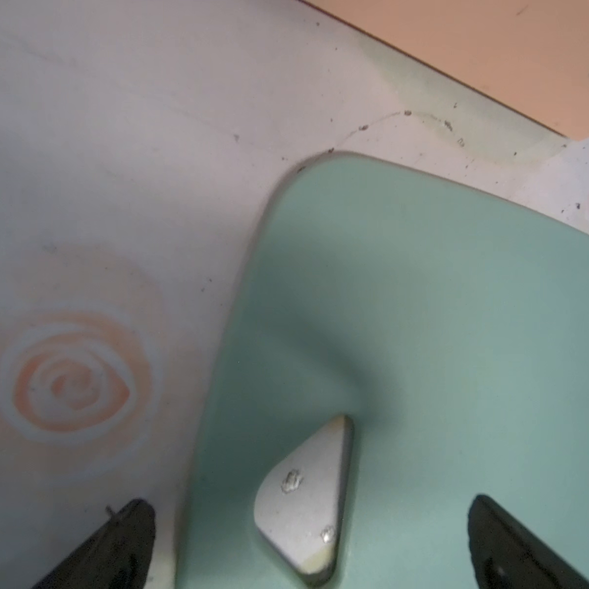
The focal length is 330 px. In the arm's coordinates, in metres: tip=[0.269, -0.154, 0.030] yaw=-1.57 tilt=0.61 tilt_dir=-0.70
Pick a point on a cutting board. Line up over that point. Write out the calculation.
Cutting board: at (514, 361)
Going straight down, the gripper lands at: (293, 466)
Error right in the image ~ 0.106 m
Error up in the image ~ 0.025 m
Image right, in the arm's axes = (cos(yaw), sin(yaw)) = (cos(-1.57), sin(-1.57)) = (0.001, -1.000)
Image up, in the arm's axes = (-sin(yaw), cos(yaw)) = (1.000, 0.001)
Move = error right * image right + error up * image up = 0.106 * (0.001, -1.000) + 0.025 * (1.000, 0.001) = (0.025, -0.106) m
New position = tip + move = (0.269, -0.154) + (0.025, -0.106) = (0.294, -0.260) m
Length of the move = sqrt(0.025**2 + (-0.106)**2) = 0.109 m
Lined up before moving (within 0.02 m)? 0.109 >= 0.02, so no
